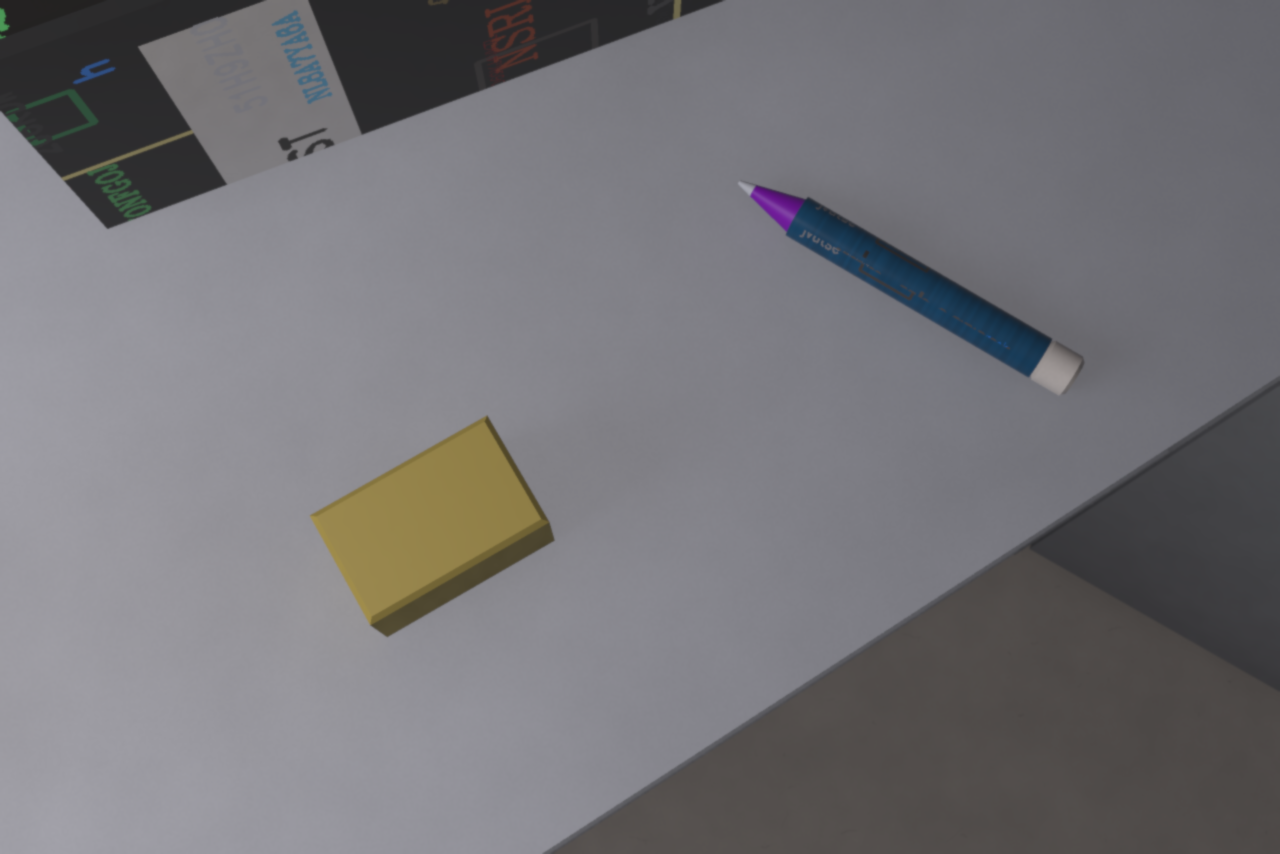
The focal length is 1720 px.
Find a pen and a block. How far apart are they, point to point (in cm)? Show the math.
Pen: at (921, 288), depth ≈ 40.7 cm
Block: at (433, 527), depth ≈ 37.5 cm
Difference in the image plane ≈ 12.4 cm
Depth difference = 40.7 - 37.5 = 3.2 cm
Straight-line distance = sqrt(difference in the image plane^2 + depth difference^2) = sqrt(12.4^2 + 3.2^2) = 12.8 cm
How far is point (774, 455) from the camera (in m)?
0.409
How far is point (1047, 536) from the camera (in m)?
0.917
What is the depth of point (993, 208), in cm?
42.2
